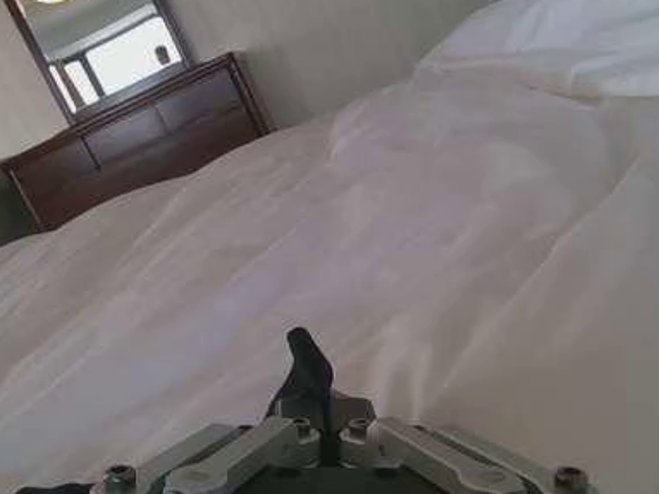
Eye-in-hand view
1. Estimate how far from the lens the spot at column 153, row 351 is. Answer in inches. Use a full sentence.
Along the camera's viewing axis, the spot at column 153, row 351 is 16.6 inches out.
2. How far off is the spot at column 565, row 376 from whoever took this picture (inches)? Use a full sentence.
The range from the camera to the spot at column 565, row 376 is 8.6 inches.
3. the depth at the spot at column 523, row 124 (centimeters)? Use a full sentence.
From the viewpoint of this photo, the spot at column 523, row 124 is 57.0 centimeters away.
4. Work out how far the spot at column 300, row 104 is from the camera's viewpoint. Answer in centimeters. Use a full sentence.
The spot at column 300, row 104 has a depth from the camera of 336.6 centimeters.
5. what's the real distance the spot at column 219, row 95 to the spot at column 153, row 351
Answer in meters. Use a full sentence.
In the real scene, the spot at column 219, row 95 and the spot at column 153, row 351 are separated by 2.570 meters, point to point.
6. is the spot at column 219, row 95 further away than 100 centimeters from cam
yes
